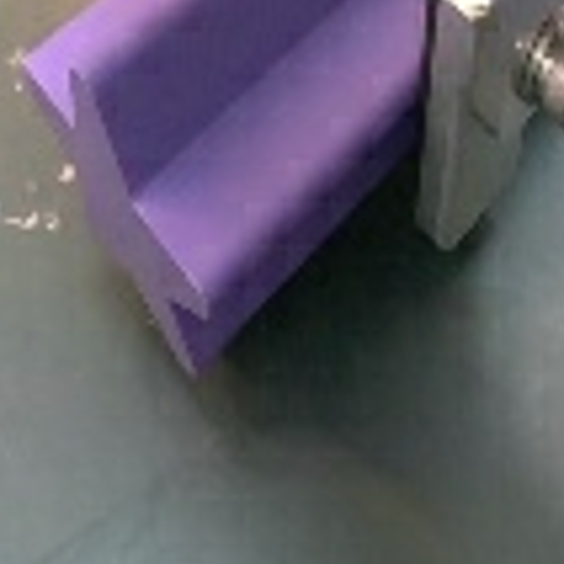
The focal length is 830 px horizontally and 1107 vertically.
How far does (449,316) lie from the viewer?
0.140 metres

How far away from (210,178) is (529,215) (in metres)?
0.063

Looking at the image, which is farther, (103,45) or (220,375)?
(220,375)

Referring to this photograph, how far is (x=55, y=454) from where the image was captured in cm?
13.5

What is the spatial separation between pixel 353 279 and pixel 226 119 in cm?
3.5

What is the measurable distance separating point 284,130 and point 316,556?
48mm

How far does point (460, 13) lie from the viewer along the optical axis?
108 mm

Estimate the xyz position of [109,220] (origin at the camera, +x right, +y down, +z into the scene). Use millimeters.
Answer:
(-26, -7, 128)

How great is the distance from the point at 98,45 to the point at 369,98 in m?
0.039

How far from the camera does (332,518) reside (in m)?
0.127

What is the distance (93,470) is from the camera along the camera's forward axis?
13.3 centimetres

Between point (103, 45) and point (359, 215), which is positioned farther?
point (359, 215)

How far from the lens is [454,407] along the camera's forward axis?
13.3cm

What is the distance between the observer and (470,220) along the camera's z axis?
0.138 m

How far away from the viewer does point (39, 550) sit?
0.129 metres

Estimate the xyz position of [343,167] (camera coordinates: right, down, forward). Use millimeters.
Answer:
(9, -12, 118)

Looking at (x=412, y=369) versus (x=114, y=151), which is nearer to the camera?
(x=114, y=151)

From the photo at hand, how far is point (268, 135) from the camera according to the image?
119mm

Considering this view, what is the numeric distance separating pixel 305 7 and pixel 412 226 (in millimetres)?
37

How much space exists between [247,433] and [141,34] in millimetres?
51

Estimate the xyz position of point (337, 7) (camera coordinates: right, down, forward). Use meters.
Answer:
(0.009, -0.033, 0.132)
